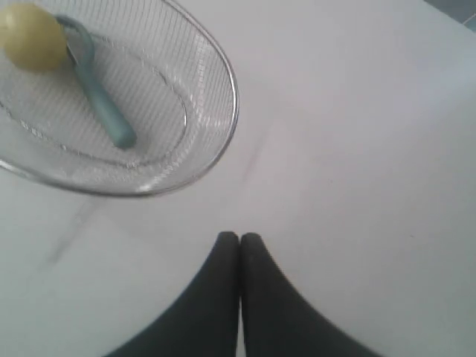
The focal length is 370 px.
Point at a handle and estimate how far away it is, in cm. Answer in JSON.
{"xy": [117, 128], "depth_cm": 36.9}
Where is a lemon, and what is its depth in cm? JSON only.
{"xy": [32, 35], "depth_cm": 35.1}
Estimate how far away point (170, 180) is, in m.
0.34
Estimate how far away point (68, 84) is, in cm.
39.8
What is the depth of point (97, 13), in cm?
40.2
